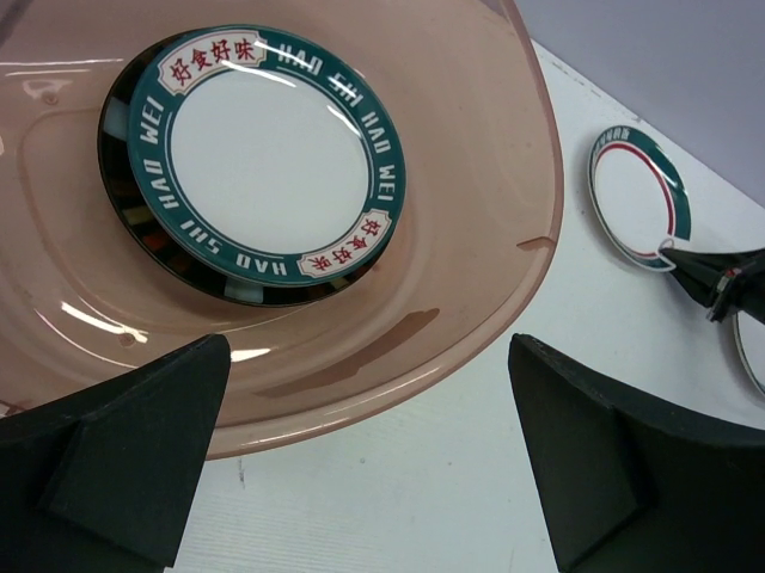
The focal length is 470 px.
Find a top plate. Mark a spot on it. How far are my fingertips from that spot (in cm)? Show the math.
Where the fingertips would meet: at (367, 344), depth ≈ 14.9 cm
Top plate: at (267, 155), depth ≈ 34.1 cm
Forward = object depth − fingertip depth = 34.1 − 14.9 = 19.2 cm
Right of the fingertips ≈ -8.1 cm
Down from the fingertips ≈ -11.7 cm
Straight-line distance = √(forward² + right² + down²) = √(19.2² + (-8.1)² + (-11.7)²) = 23.9 cm
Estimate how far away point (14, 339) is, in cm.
29.6
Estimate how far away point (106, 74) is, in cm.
35.3
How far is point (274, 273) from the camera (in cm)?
31.1
